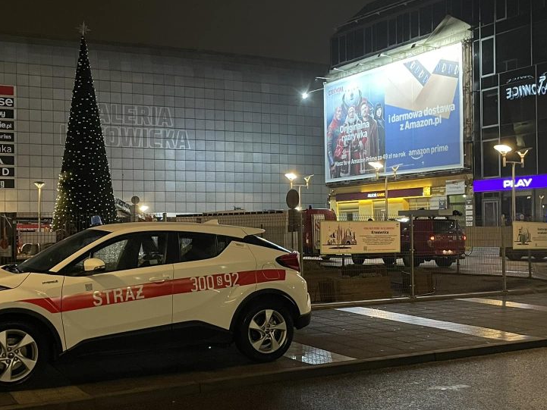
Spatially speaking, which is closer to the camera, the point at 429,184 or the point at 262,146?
the point at 429,184

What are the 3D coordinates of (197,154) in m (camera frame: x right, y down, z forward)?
(-8.01, -5.27, 67.20)

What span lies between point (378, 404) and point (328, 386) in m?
0.88

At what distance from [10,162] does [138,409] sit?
2301 inches

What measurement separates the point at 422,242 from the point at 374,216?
138 ft

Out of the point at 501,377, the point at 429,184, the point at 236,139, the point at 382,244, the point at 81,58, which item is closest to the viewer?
the point at 501,377

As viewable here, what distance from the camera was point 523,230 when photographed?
1740cm

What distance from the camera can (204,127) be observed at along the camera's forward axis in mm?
67770

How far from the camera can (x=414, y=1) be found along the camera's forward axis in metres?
59.3

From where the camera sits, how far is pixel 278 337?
8.09m

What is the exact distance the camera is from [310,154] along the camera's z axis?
74186 mm

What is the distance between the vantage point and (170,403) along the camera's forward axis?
6458 mm

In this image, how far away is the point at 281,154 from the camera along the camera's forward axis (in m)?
72.3

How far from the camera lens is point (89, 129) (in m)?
23.2

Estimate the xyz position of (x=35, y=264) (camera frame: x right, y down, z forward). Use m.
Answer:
(-2.77, 0.70, 7.30)

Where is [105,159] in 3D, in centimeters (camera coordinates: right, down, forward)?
(-627, -170, 2373)

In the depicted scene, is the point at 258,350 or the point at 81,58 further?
the point at 81,58

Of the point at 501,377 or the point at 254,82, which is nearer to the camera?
the point at 501,377

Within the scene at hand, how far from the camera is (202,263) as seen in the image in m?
7.75

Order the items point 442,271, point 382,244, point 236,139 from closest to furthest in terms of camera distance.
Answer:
1. point 382,244
2. point 442,271
3. point 236,139

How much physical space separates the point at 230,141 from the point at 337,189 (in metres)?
12.7

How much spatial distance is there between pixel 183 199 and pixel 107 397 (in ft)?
198

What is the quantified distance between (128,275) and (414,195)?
173 ft
